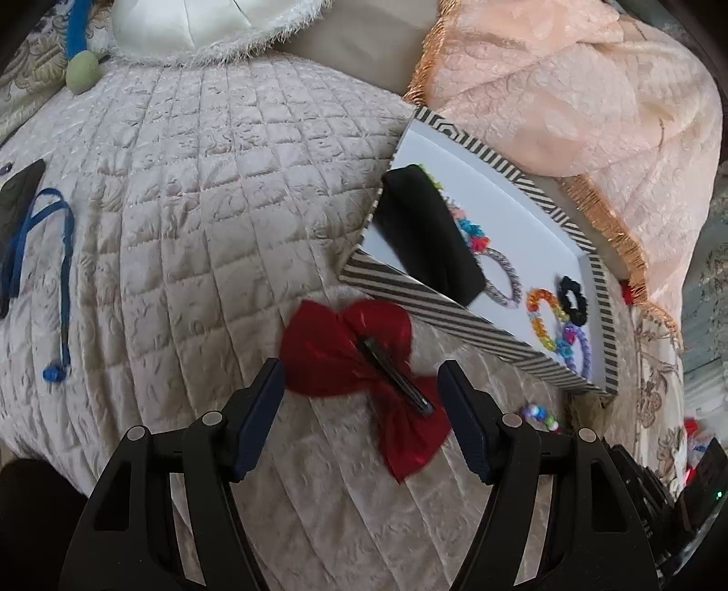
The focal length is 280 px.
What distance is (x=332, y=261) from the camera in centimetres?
17.8

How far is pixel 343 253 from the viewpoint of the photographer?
18.4 centimetres

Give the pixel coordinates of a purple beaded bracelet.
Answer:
(584, 351)

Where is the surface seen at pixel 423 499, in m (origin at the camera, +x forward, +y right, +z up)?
(0.133, 0.038, -0.121)

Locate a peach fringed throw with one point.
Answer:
(569, 91)

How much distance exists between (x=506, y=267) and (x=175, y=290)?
0.858 ft

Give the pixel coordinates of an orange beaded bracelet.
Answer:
[541, 323]

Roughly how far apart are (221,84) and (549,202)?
0.42 m

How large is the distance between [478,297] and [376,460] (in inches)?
5.69

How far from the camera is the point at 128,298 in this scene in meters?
0.12

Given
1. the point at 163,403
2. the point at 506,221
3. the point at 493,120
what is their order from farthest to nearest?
the point at 493,120
the point at 506,221
the point at 163,403

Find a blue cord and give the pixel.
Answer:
[63, 282]

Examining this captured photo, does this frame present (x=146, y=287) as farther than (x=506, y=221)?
No

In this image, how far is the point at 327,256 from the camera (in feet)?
0.58

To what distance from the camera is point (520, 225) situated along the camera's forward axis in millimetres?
283

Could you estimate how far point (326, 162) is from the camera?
21.6 centimetres

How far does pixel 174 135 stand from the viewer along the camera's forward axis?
173 millimetres

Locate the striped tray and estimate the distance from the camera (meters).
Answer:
(423, 304), 0.163 meters

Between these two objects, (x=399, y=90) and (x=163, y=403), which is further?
(x=399, y=90)

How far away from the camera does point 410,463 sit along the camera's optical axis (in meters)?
0.13

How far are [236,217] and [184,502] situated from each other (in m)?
0.17

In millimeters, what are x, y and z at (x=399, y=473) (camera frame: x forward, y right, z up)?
(126, 20, -92)

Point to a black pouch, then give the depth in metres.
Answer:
[432,242], 0.173 metres
